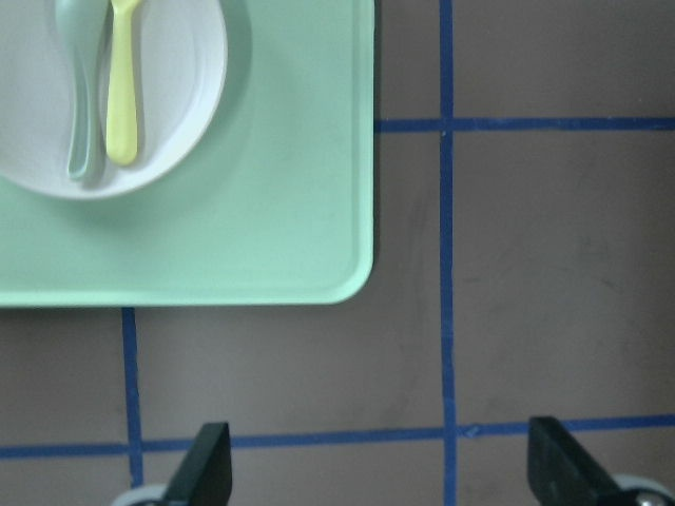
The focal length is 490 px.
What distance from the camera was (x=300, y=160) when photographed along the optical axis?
14.24 inches

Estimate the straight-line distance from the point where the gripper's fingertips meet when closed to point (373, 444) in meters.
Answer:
0.24

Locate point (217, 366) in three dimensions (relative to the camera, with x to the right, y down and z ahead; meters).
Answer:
(-0.092, 0.085, 0.374)

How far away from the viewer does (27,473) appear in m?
0.37

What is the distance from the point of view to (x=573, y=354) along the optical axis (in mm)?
383

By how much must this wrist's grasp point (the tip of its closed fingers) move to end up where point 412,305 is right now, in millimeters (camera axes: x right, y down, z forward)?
(45, -19, 217)

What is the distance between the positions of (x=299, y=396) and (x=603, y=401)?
0.791ft

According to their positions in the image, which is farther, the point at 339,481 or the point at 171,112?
the point at 339,481

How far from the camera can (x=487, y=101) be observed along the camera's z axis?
0.37 m

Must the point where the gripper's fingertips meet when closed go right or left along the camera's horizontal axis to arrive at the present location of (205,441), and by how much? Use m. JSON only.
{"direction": "left", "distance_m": 0.049}

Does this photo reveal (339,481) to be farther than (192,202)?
Yes

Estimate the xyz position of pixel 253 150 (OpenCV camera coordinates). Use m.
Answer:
(-0.063, -0.077, 0.360)

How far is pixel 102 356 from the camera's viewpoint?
14.51 inches

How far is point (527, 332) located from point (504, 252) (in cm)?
6.6

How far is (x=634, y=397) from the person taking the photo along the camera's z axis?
388mm

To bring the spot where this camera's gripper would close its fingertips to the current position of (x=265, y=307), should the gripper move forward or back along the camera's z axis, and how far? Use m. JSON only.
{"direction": "forward", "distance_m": 0.210}

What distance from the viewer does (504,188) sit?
0.37m

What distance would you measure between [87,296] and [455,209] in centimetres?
28.2

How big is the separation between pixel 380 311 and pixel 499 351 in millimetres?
99

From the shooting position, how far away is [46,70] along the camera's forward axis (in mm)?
337

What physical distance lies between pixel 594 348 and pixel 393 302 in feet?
0.53

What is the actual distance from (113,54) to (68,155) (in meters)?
0.08

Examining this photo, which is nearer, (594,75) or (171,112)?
(171,112)

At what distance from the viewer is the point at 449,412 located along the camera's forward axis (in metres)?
0.38

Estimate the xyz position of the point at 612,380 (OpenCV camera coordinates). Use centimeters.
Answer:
(21.6, 9.9, 38.6)
